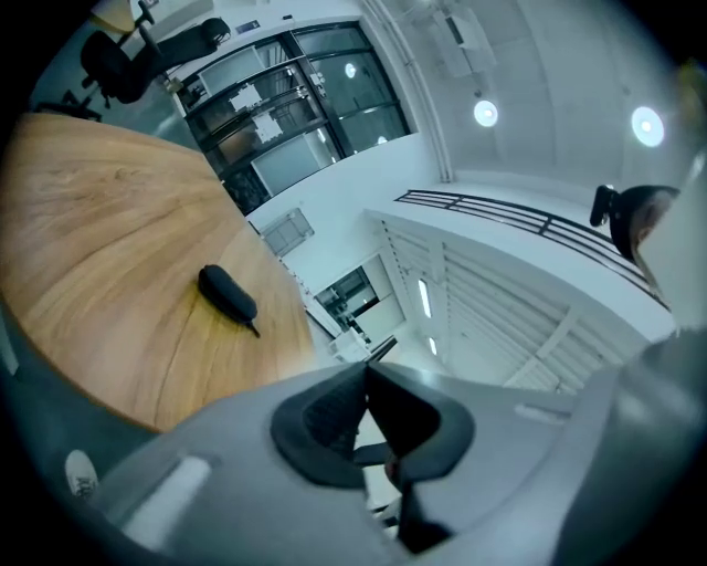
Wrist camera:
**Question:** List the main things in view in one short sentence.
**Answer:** There is a wooden table with a black case, a black chair, large windows, a railing, ceiling lights, a shoe and a gripper.

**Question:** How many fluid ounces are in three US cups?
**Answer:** Three US cups is 24 US fluid ounces.

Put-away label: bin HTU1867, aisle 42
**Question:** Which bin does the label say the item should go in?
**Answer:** Bin HTU1867

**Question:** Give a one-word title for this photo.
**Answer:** Workspace

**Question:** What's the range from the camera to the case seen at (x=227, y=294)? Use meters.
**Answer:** 0.29

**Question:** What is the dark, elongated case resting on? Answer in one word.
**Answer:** Table

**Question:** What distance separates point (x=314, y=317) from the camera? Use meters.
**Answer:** 3.84

